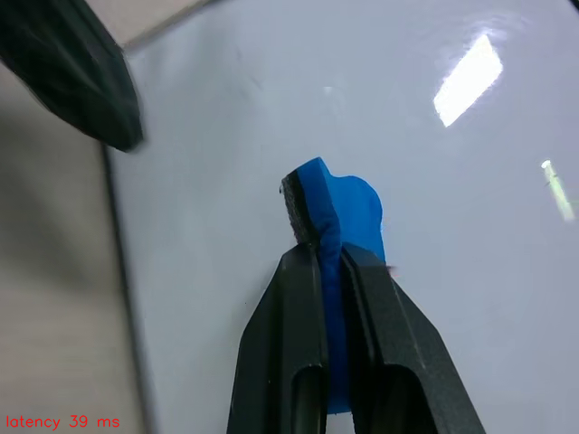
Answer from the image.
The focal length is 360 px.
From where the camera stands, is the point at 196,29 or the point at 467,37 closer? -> The point at 467,37.
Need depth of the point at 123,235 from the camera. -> 179 mm.
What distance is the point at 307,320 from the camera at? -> 65 mm.
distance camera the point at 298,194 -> 103 mm.
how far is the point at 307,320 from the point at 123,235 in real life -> 142 mm.
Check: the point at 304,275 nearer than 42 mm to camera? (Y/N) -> N.
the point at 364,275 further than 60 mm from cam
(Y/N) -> Y.
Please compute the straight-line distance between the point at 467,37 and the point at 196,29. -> 132 mm.
